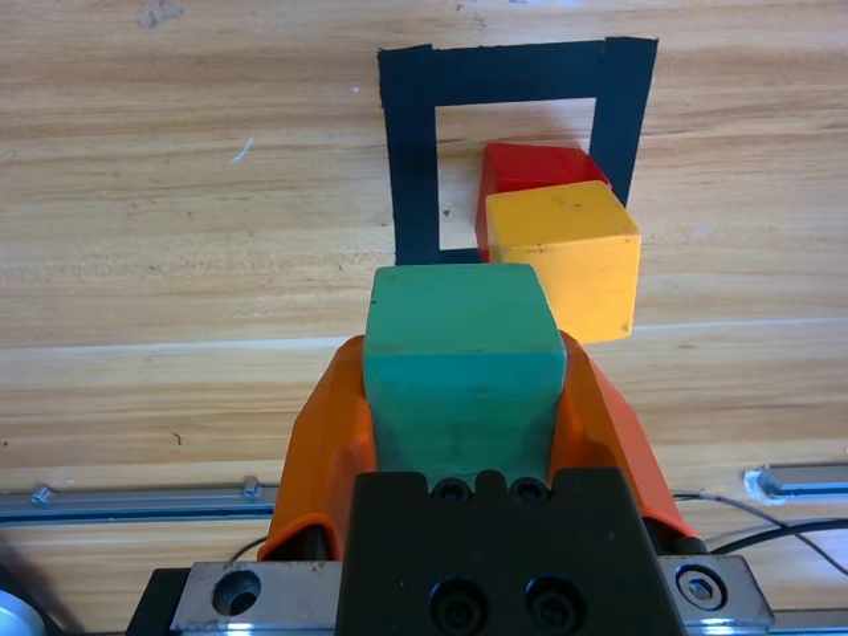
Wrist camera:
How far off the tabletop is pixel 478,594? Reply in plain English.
Pixel 478,594 is 181 mm above the tabletop.
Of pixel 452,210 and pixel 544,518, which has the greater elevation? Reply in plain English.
The one that's higher is pixel 544,518.
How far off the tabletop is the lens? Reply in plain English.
The lens's height over the tabletop is 213 mm.
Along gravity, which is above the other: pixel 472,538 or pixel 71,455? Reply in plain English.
The one that's higher is pixel 472,538.
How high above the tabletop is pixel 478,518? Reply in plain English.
Pixel 478,518 is 171 mm above the tabletop.
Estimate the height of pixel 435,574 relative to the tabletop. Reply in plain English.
Relative to the tabletop, the height of pixel 435,574 is 179 mm.
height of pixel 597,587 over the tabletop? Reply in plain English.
Pixel 597,587 is 181 mm above the tabletop.
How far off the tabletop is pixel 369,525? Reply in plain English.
Pixel 369,525 is 172 mm above the tabletop.
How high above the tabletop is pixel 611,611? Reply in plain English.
Measured up from the tabletop, pixel 611,611 is at 184 mm.
